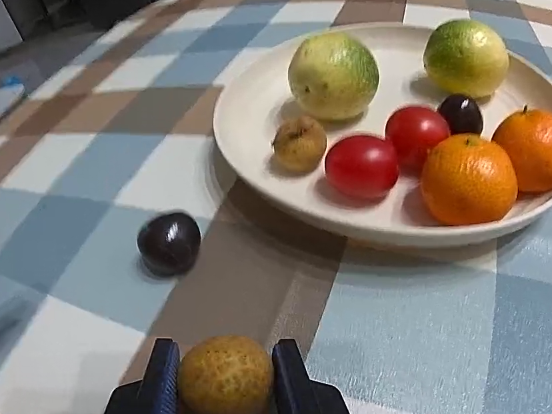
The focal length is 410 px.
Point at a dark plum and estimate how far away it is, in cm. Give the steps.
Location: (169, 243)
Edges: (142, 256), (200, 232)
Size in pixels = √((200 - 142)² + (256 - 232)²) = 63 px
Real size ≈ 2.7 cm
Depth = focal length · real size / size in pixels = 410 · 2.7 / 63 = 17.6 cm
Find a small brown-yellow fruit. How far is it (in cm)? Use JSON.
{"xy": [225, 375], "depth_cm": 10.9}
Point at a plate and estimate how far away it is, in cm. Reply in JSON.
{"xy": [255, 102], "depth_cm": 23.5}
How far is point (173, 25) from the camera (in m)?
0.425
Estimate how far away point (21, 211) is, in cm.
25.3
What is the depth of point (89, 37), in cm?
221.9
